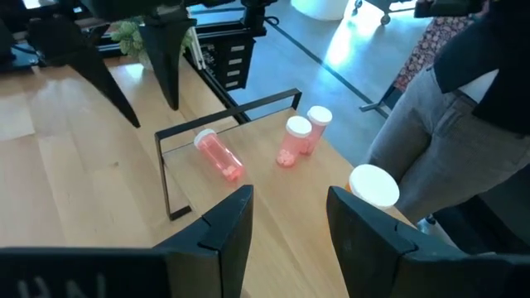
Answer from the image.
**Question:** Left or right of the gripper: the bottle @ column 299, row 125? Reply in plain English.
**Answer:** Going by the photo, right.

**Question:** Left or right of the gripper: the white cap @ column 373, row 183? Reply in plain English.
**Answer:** Going by the photo, right.

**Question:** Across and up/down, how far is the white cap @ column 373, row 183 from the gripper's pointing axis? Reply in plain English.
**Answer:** Shift 8.6 cm to the right and 5.5 cm down.

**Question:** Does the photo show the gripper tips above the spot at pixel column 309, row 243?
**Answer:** Yes.

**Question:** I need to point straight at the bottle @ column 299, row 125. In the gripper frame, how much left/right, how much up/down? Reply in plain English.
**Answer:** The sideways and vertical offset from the gripper's axis to the bottle @ column 299, row 125 is 2.7 cm to the right and 2.5 cm down.

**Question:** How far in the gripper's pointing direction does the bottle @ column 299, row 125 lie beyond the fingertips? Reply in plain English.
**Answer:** Looks like 21.9 cm.

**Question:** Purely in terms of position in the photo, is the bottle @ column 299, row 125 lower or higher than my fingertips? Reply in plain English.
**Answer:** In the photo, the bottle @ column 299, row 125 appears higher than the fingertips.

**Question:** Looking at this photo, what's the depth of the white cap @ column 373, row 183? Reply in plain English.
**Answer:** Depth: 24.5 cm.

